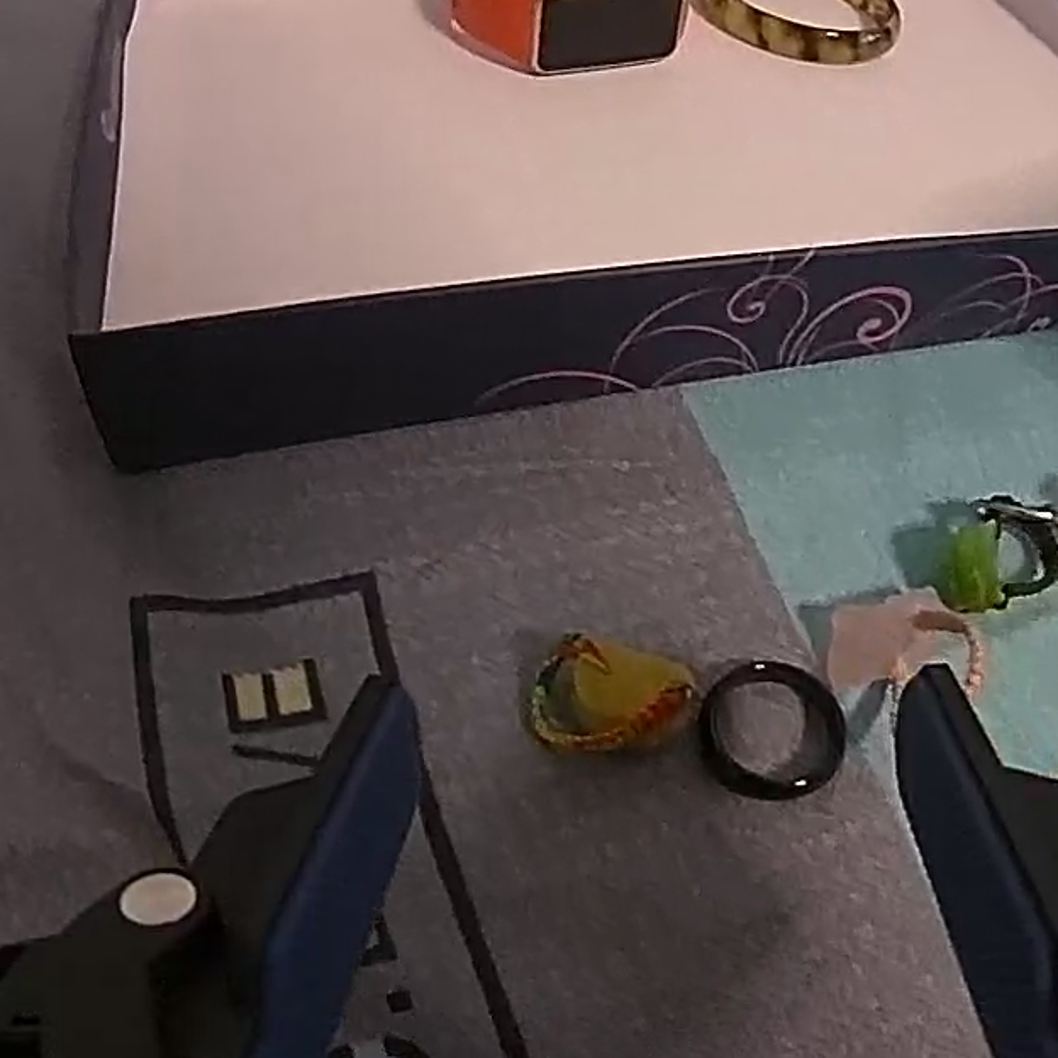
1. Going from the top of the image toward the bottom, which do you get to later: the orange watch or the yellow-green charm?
the yellow-green charm
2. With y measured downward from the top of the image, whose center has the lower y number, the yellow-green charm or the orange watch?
the orange watch
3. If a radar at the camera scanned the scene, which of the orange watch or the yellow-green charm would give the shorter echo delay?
the yellow-green charm
